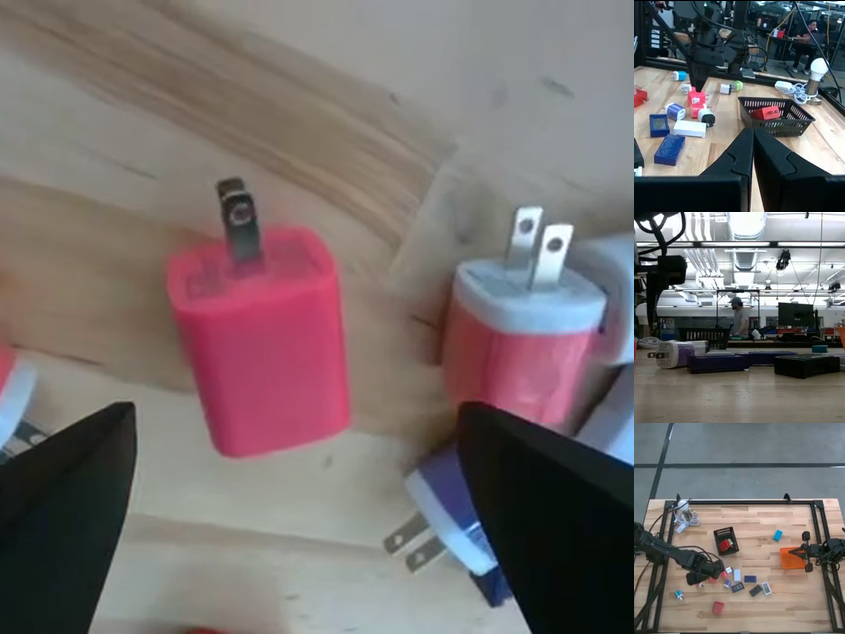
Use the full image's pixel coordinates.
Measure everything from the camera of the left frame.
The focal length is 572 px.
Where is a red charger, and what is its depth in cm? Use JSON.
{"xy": [260, 346], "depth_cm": 10.9}
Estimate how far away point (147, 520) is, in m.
0.169
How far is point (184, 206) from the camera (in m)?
0.128
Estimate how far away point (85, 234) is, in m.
0.127
